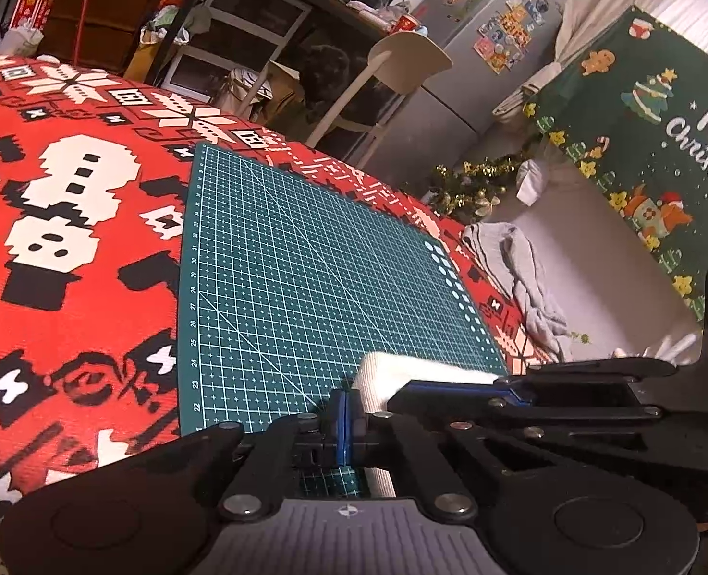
depth to pixel (181,70): 1.285 meters
pixel (285,193) vs pixel (72,141) nearer: pixel (72,141)
pixel (270,467)-to-pixel (318,62) depth gap: 0.702 meters
sensor-to-pixel (314,137) distance: 0.882 meters
